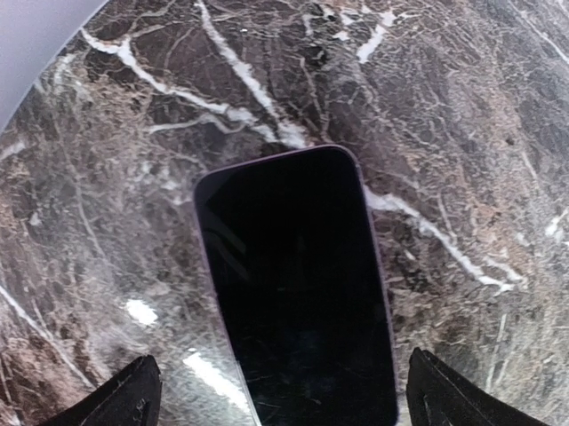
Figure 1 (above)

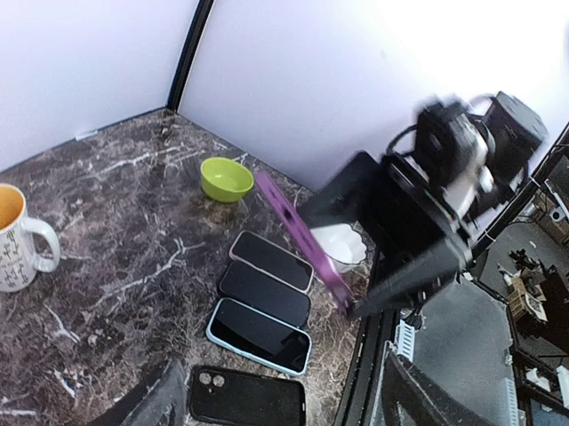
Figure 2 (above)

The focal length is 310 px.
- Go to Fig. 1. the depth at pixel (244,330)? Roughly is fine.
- 0.13 meters.
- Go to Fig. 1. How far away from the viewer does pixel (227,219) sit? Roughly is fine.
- 0.13 meters.
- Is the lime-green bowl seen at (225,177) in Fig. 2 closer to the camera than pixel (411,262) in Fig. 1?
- Nope.
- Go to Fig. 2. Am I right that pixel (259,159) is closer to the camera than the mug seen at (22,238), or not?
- Nope.
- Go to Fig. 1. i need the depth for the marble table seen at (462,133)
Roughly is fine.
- 0.13 meters.
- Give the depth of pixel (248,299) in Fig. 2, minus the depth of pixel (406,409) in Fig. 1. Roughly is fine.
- 0.32 meters.
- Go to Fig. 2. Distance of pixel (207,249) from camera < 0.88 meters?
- Yep.
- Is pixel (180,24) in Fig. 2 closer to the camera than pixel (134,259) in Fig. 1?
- Nope.
